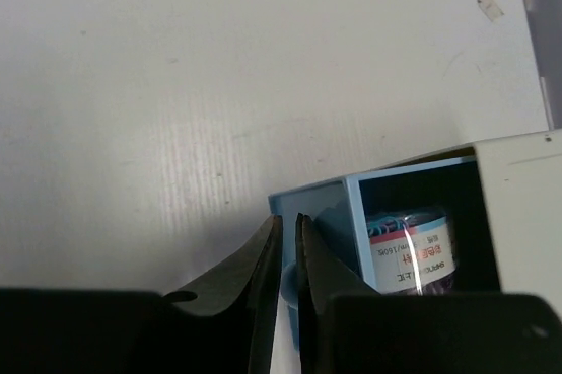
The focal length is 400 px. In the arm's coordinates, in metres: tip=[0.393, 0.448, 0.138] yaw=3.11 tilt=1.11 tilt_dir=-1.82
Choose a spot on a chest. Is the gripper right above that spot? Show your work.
Chest: at (558, 216)
Where the gripper would land: (288, 224)
Error right in the picture ≈ 0.089 m
Error up in the picture ≈ 0.003 m
Picture right, in the arm's axes = (cos(yaw), sin(yaw)) = (cos(3.11), sin(3.11)) = (-1.000, 0.032)
Picture up, in the arm's axes = (-sin(yaw), cos(yaw)) = (-0.032, -1.000)
Move = error right × picture right + error up × picture up = 0.089 × (-1.000, 0.032) + 0.003 × (-0.032, -1.000) = (-0.089, 0.000) m
New position = tip + move = (0.393, 0.448) + (-0.089, 0.000) = (0.304, 0.448) m
Length of the move = √((-0.089)² + 0.000²) = 0.089 m
Lined up (within 0.02 m)? 0.089 ≥ 0.02, so no
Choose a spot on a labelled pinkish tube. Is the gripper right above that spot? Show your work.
Labelled pinkish tube: at (406, 249)
Where the gripper would land: (288, 224)
Error right in the picture ≈ 0.032 m
Error up in the picture ≈ -0.009 m
Picture right, in the arm's axes = (cos(yaw), sin(yaw)) = (cos(3.11), sin(3.11)) = (-1.000, 0.032)
Picture up, in the arm's axes = (-sin(yaw), cos(yaw)) = (-0.032, -1.000)
Move = error right × picture right + error up × picture up = 0.032 × (-1.000, 0.032) + (-0.009) × (-0.032, -1.000) = (-0.032, 0.010) m
New position = tip + move = (0.393, 0.448) + (-0.032, 0.010) = (0.361, 0.458) m
Length of the move = √((-0.032)² + 0.010²) = 0.034 m
Lined up (within 0.02 m)? 0.034 ≥ 0.02, so no
